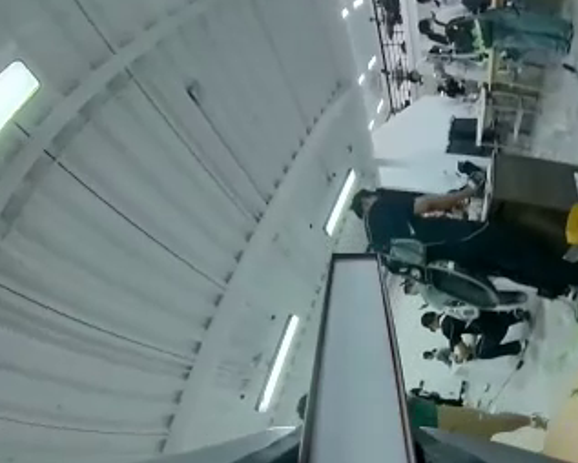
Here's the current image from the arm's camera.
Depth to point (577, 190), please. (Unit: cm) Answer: around 113.8cm
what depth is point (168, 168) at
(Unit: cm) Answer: around 206.2cm
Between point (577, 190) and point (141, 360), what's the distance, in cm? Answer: around 323.9cm
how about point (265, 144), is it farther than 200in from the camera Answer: no
